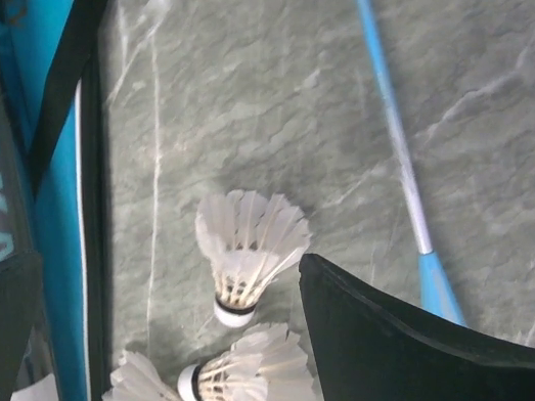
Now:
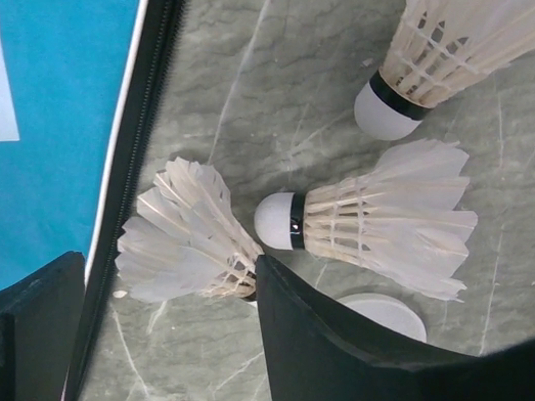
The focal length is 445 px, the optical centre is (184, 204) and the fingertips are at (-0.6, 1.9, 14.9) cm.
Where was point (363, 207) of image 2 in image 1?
[224, 375]
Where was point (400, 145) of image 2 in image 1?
[249, 329]
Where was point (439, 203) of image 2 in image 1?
[251, 372]
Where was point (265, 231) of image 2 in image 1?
[182, 393]
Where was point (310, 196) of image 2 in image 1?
[204, 367]
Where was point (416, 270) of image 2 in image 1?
out of view
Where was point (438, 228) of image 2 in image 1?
[253, 389]
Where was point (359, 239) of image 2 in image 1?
[224, 397]
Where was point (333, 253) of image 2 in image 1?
out of view
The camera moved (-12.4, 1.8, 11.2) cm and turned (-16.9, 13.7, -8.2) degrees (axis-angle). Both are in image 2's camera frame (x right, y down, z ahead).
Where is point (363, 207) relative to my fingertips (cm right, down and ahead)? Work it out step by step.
Same point in image 1: (224, 375)
Lens distortion: small
Corrected for the turn = (224, 375) rotated by (16.9, -13.7, 8.2) degrees = (103, 233)
Shift in x = 103 - 363 = -260 px
Pixels from centre = 103 - 184 = -81 px
Depth = (focal length * move right - pixels from centre * move ahead) / shift = (445 * (-12.4) - (-81) * 11.2) / (-260) = (-5518 - (-907.2)) / (-260) = -4610.8 / (-260) = 17.7 cm
Right of the camera = (x - centre x) * depth / focal length = (363 - 184) * 17.7 / 445 = 7.1 cm
Down from the camera = (y - centre y) * depth / focal length = (207 - 204) * 17.7 / 445 = 0.1 cm
Offset = (right, down, depth) - fingertips = (7.1, 0.1, 17.7) - (-0.6, 1.9, 14.9) = (7.7, -1.8, 2.8) cm
Between the fingers? no
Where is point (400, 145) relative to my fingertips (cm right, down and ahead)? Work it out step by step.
Same point in image 1: (249, 329)
Lens distortion: small
Corrected for the turn = (249, 329) rotated by (16.9, -13.7, 8.2) degrees = (133, 194)
Shift in x = 133 - 400 = -267 px
Pixels from centre = 133 - 184 = -51 px
Depth = (focal length * move right - pixels from centre * move ahead) / shift = (445 * (-12.4) - (-51) * 11.2) / (-267) = (-5518 - (-571.2)) / (-267) = -4946.8 / (-267) = 18.5 cm
Right of the camera = (x - centre x) * depth / focal length = (400 - 184) * 18.5 / 445 = 9.0 cm
Down from the camera = (y - centre y) * depth / focal length = (145 - 204) * 18.5 / 445 = -2.5 cm
Offset = (right, down, depth) - fingertips = (9.0, -2.5, 18.5) - (-0.6, 1.9, 14.9) = (9.6, -4.4, 3.6) cm
Between the fingers? no
